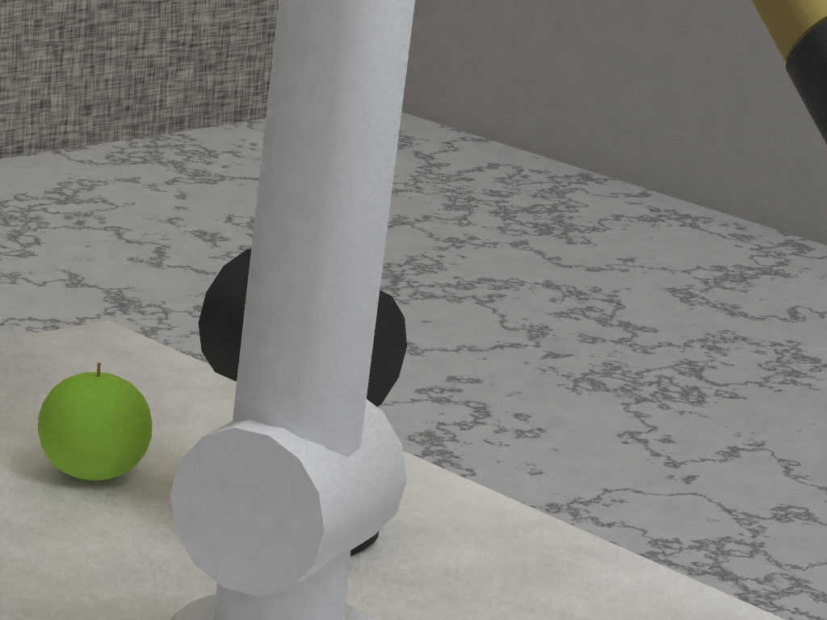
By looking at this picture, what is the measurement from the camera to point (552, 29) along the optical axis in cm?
666.0

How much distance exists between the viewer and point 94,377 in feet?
8.479

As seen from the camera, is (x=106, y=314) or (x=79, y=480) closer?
(x=79, y=480)

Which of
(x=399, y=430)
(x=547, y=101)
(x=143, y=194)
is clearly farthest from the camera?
(x=547, y=101)

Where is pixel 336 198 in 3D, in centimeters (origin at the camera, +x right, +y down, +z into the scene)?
(-4.6, -6.7, 213.7)

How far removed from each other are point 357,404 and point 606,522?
263.4 centimetres

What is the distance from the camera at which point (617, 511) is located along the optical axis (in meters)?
4.852

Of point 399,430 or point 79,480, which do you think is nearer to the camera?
point 79,480

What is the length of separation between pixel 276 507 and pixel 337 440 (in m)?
0.058

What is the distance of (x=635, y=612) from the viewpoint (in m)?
2.440

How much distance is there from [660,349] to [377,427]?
337.3cm

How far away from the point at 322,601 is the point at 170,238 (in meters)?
3.766

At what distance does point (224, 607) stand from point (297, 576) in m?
0.078

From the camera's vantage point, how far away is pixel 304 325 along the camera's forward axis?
2.161m

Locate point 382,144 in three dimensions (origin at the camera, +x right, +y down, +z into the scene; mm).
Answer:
(-19, -99, 2141)

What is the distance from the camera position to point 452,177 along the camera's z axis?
256.51 inches

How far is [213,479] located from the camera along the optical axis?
7.184 ft

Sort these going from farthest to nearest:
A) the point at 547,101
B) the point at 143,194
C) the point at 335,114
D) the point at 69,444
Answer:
the point at 547,101 → the point at 143,194 → the point at 69,444 → the point at 335,114

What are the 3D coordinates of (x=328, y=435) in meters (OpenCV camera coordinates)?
(-0.052, 0.077, 2.186)

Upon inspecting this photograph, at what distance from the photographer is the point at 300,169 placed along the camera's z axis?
7.000 feet

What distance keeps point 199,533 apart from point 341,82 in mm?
300

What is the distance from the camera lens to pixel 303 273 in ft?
7.059

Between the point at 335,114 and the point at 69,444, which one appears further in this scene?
the point at 69,444
